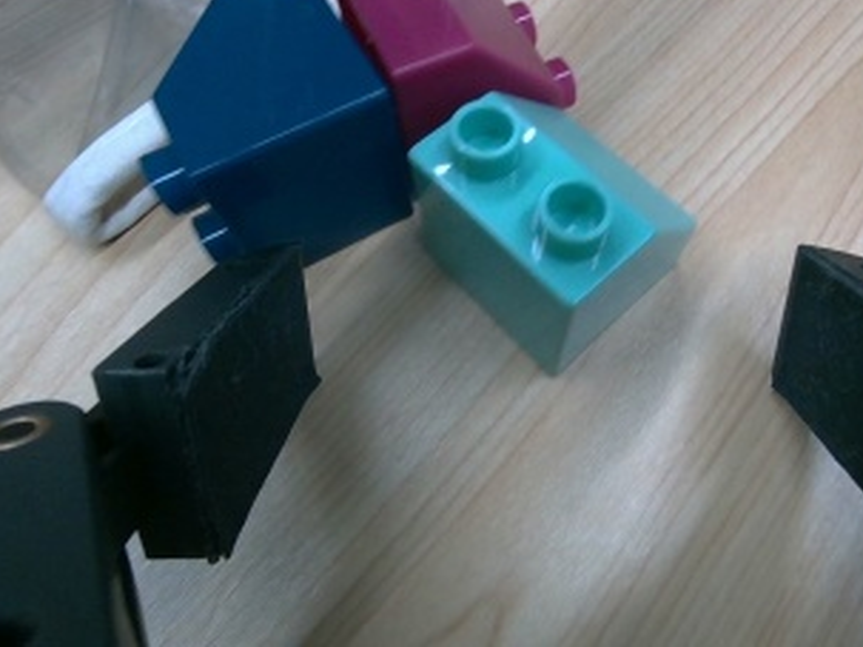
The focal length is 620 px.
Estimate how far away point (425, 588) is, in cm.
8.8
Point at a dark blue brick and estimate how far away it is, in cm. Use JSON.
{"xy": [283, 126], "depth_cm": 8.2}
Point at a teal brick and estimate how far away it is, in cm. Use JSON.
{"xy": [551, 232], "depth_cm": 7.3}
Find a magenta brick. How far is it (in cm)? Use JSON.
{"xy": [437, 29], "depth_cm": 8.8}
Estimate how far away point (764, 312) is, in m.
0.11
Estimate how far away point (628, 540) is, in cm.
9.1
